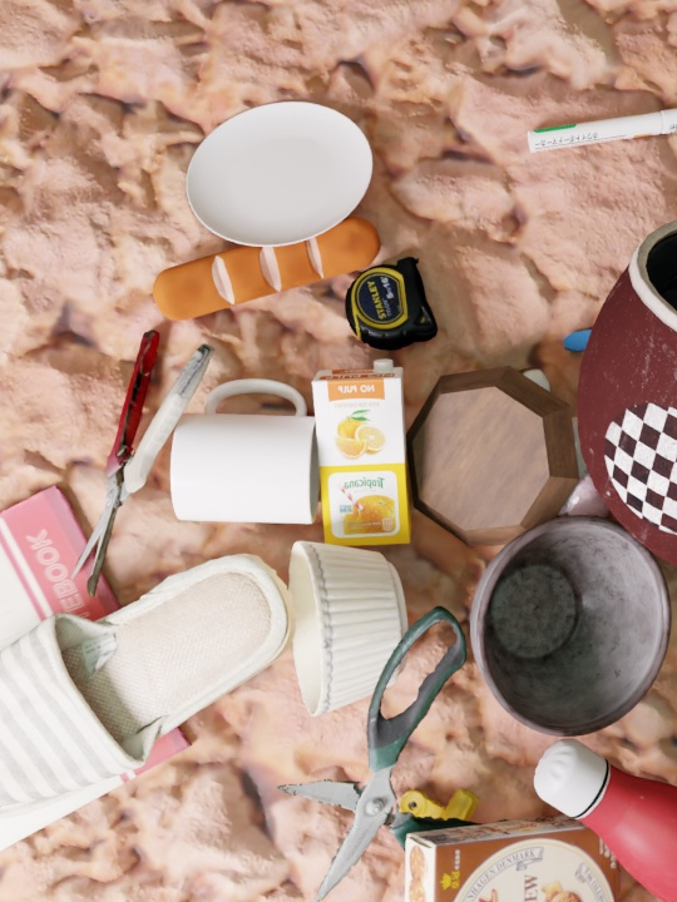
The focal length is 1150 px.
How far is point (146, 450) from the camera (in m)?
0.770
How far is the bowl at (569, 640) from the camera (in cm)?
77.9
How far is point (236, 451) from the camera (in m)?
0.762
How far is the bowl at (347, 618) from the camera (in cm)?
76.8
